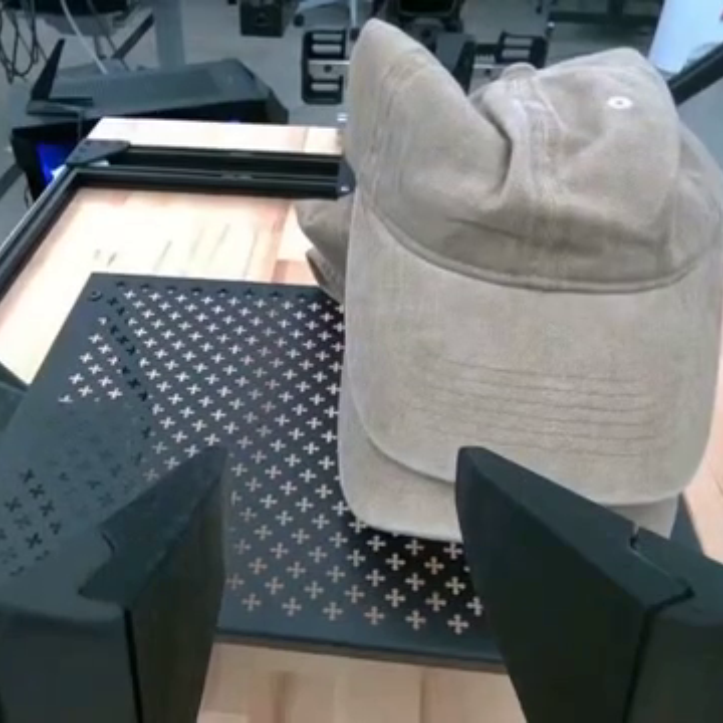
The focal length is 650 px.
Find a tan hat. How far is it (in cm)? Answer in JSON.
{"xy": [541, 248], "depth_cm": 22.6}
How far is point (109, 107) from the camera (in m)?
1.315
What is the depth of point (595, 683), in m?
0.067
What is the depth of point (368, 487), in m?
0.257
